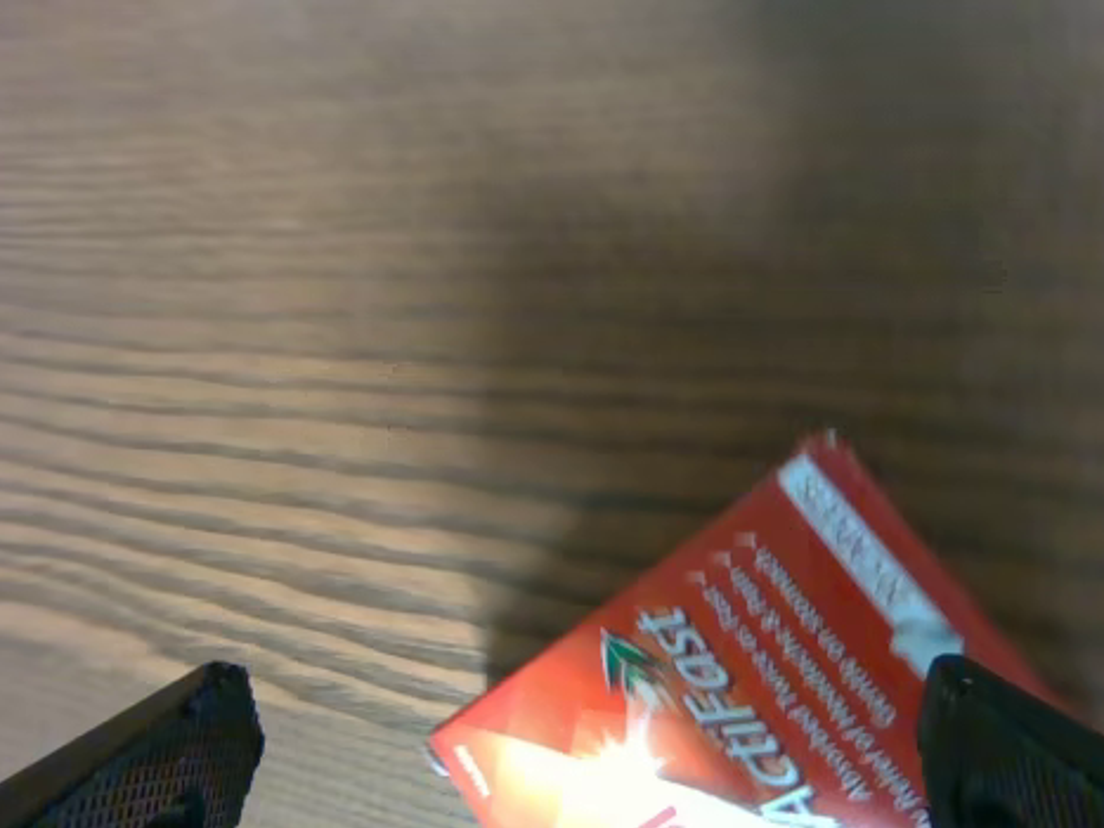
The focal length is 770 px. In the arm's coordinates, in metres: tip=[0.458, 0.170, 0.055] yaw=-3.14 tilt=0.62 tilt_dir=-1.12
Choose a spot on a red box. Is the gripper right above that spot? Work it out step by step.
Red box: at (700, 729)
Where the gripper would land: (619, 653)
Gap right in the image ~ 0.014 m
Gap up in the image ~ -0.011 m
Image right, in the arm's axes = (cos(yaw), sin(yaw)) = (cos(-3.14), sin(-3.14)) = (-1.000, -0.002)
Image up, in the arm's axes = (-sin(yaw), cos(yaw)) = (0.002, -1.000)
Move = gap right * image right + gap up * image up = 0.014 * (-1.000, -0.002) + (-0.011) * (0.002, -1.000) = (-0.014, 0.011) m
Goal = tip + move = (0.458, 0.170) + (-0.014, 0.011) = (0.444, 0.181) m
Distance to move = sqrt((-0.014)**2 + 0.011**2) = 0.018 m
Lined up (within 0.02 m)? 0.018 < 0.02, so yes
